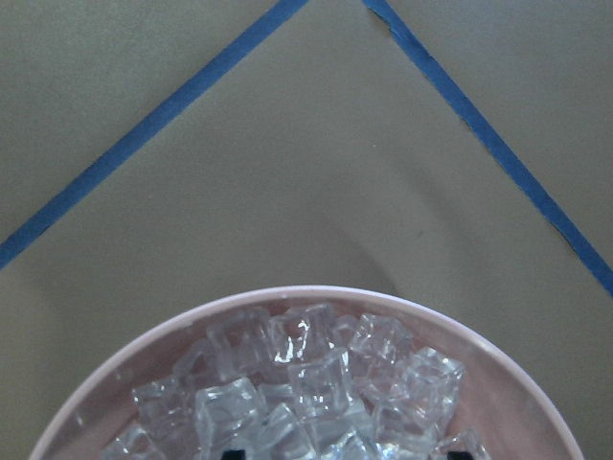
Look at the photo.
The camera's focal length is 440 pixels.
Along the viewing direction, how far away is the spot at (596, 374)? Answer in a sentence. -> The camera sees the spot at (596, 374) at a depth of 25 cm.
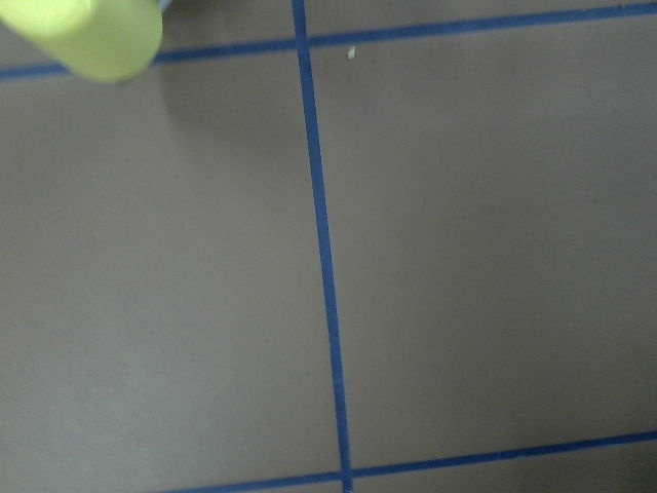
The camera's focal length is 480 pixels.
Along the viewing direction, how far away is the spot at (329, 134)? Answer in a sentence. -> The camera sees the spot at (329, 134) at a depth of 40 cm.
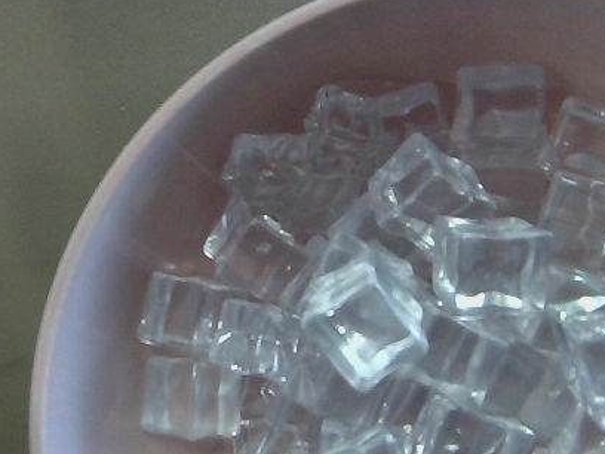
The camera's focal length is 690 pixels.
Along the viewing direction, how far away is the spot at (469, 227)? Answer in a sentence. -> The camera sees the spot at (469, 227) at a depth of 19 cm.
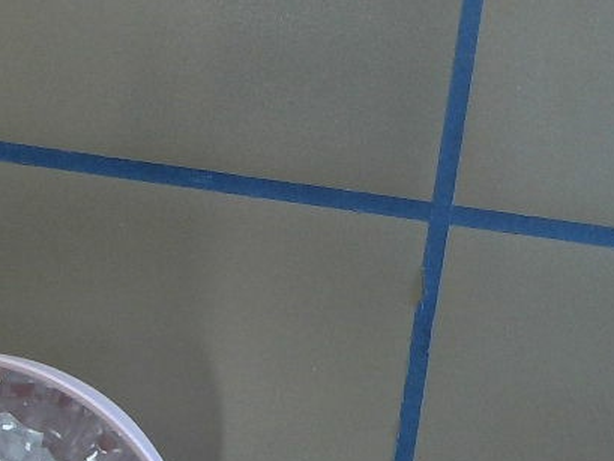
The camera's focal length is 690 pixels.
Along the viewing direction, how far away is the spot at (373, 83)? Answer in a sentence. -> The camera sees the spot at (373, 83) at a depth of 36 cm.
